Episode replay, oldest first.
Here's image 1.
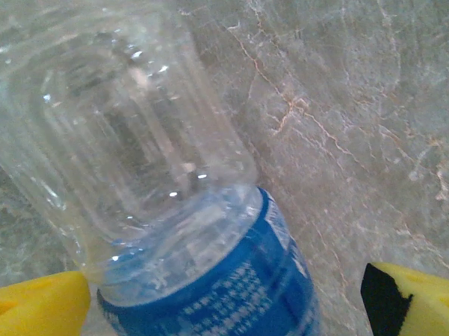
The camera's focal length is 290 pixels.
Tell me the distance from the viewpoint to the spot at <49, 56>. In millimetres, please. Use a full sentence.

The spot at <49, 56> has a depth from the camera of 109 mm.

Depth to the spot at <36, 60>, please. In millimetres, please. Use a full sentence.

Measured from the camera, the spot at <36, 60> is 108 mm away.

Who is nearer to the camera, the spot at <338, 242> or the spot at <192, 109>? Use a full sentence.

Out of the spot at <338, 242> and the spot at <192, 109>, closest to the camera is the spot at <192, 109>.

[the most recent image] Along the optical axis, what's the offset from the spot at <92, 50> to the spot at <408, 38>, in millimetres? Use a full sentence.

The spot at <408, 38> is farther from the camera than the spot at <92, 50> by 37 mm.

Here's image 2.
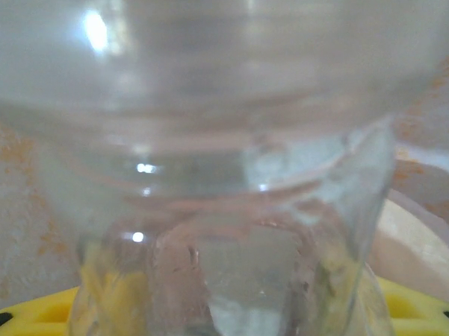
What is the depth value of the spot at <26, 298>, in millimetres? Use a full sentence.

The range from the camera to the spot at <26, 298> is 296 mm.

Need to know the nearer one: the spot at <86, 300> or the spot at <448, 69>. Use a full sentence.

From the camera's viewpoint, the closer of the spot at <86, 300> and the spot at <448, 69> is the spot at <86, 300>.

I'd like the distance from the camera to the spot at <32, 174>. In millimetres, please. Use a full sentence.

The estimated depth of the spot at <32, 174> from the camera is 275 mm.

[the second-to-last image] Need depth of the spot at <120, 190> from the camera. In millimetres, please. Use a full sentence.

Relative to the camera, the spot at <120, 190> sits at a depth of 120 mm.

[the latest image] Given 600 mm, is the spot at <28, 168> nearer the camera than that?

yes

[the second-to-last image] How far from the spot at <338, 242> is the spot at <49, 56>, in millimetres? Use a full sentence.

Taking depth into account, the spot at <49, 56> and the spot at <338, 242> are 157 mm apart.

